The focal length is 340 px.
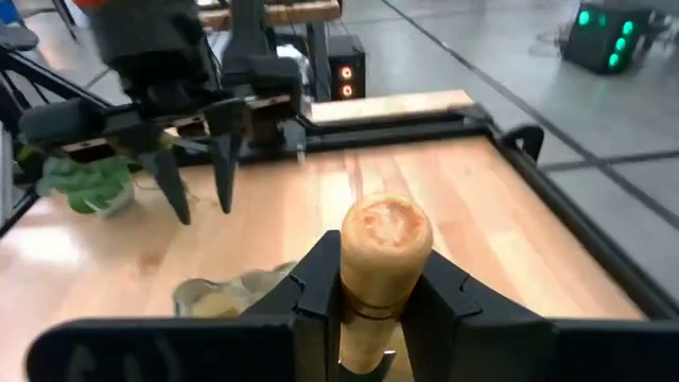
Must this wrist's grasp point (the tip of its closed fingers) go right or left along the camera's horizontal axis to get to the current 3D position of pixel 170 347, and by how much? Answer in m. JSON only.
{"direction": "left", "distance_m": 0.027}

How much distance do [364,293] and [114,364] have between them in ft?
0.161

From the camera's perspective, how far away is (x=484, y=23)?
4302 mm

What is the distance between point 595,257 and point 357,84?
80.16 inches

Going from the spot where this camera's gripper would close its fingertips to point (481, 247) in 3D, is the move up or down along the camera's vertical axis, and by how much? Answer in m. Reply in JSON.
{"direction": "down", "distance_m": 0.047}

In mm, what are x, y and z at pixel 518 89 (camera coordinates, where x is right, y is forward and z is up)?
(1439, 2714, 791)

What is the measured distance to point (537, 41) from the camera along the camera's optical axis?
3.634 metres

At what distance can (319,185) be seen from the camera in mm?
499

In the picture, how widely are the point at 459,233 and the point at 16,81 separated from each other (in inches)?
25.09

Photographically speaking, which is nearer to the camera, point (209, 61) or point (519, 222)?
point (209, 61)

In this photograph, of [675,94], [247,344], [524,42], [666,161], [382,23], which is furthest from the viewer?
[382,23]

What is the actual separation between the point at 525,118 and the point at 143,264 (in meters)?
2.499

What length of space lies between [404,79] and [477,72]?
654mm

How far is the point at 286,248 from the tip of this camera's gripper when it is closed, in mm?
308

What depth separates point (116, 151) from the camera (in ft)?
0.898

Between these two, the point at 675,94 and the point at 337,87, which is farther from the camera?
the point at 675,94

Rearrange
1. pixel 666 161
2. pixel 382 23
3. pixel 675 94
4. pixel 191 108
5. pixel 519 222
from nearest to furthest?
pixel 191 108 < pixel 519 222 < pixel 666 161 < pixel 675 94 < pixel 382 23

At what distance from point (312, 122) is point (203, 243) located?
285 millimetres

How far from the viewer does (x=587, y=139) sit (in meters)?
2.086

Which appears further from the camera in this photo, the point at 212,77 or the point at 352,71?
the point at 352,71

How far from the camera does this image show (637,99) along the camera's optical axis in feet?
8.077

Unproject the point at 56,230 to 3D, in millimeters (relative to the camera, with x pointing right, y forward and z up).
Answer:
(-375, 455, -56)

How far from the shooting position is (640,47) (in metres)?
2.905

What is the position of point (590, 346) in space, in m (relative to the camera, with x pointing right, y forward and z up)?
(0.025, 0.034, -0.016)

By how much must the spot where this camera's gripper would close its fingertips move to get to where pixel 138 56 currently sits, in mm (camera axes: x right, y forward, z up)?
(-138, 109, 103)

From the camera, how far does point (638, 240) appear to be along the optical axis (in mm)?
1452

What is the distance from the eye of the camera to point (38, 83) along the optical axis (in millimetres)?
462
